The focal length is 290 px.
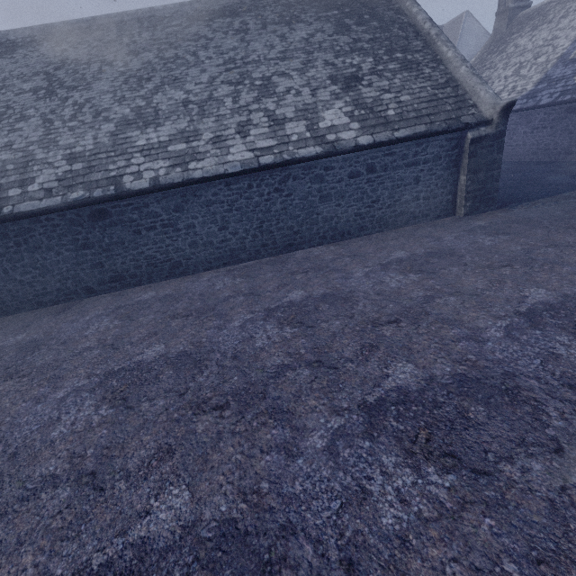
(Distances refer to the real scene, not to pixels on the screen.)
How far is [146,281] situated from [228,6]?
11.5 m

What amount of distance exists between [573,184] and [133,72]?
16843 millimetres

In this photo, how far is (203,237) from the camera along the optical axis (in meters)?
9.18

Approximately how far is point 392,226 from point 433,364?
6.88 metres

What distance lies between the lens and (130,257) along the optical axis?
9.08 m

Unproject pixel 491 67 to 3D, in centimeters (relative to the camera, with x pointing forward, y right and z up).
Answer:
(2119, 1500, 1619)

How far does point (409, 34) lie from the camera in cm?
1058

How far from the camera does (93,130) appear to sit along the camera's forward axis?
905 centimetres

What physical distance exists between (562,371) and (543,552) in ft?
7.68

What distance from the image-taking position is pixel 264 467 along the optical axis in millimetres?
3283

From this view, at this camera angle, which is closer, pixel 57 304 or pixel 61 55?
pixel 57 304

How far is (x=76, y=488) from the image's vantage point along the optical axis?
11.4 ft

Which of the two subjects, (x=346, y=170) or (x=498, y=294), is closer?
(x=498, y=294)

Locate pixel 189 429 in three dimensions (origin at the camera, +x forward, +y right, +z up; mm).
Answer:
(3939, -1348, -1939)

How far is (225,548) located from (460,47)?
41.1 m

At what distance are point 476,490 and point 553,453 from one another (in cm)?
94

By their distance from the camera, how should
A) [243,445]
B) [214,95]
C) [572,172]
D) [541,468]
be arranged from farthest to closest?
[572,172] > [214,95] > [243,445] > [541,468]

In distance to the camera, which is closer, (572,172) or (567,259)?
(567,259)

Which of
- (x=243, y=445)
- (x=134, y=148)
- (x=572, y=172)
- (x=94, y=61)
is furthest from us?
(x=572, y=172)

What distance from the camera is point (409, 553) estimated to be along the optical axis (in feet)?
7.90

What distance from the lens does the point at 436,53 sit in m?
10.2

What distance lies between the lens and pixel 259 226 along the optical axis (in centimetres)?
933

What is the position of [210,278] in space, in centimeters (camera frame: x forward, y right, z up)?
(898, -243, 29)
